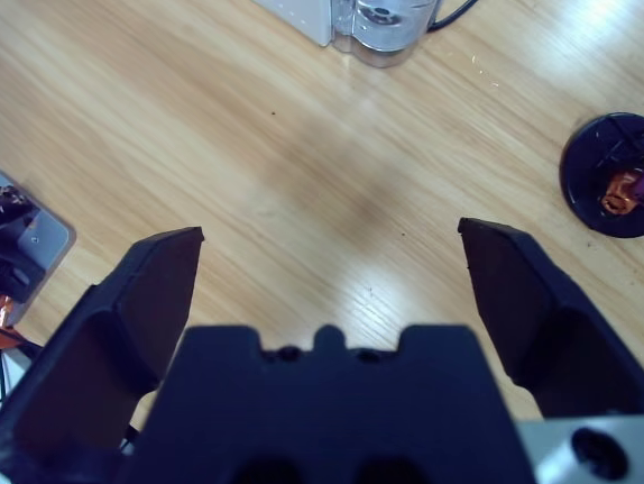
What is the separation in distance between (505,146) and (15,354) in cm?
49.7

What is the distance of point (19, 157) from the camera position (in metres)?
0.315

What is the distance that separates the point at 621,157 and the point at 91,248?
1.568ft

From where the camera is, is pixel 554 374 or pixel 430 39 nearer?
pixel 554 374

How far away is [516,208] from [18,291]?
0.450 m

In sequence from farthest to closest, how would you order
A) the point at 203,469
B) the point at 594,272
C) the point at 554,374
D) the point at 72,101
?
the point at 72,101
the point at 594,272
the point at 554,374
the point at 203,469

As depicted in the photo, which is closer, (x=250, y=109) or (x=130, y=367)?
(x=130, y=367)

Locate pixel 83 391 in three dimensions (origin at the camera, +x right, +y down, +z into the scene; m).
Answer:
(-0.047, 0.030, 0.066)

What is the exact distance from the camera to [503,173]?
29.6 centimetres

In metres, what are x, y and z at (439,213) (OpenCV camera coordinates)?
(0.105, -0.025, 0.297)

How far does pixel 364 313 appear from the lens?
0.297 m

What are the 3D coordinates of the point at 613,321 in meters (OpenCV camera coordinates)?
(0.260, 0.071, 0.288)

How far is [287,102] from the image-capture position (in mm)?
307

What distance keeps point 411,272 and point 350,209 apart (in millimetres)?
78

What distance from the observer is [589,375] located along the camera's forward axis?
0.215 ft

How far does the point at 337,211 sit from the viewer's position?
30.1 cm

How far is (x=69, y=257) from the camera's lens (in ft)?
1.016

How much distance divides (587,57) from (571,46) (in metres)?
0.018

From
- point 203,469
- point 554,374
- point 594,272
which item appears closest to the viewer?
point 203,469

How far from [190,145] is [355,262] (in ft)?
0.606

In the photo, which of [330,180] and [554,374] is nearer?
[554,374]

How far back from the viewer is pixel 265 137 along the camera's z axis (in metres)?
0.306

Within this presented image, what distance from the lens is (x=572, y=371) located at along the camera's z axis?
7.0 cm
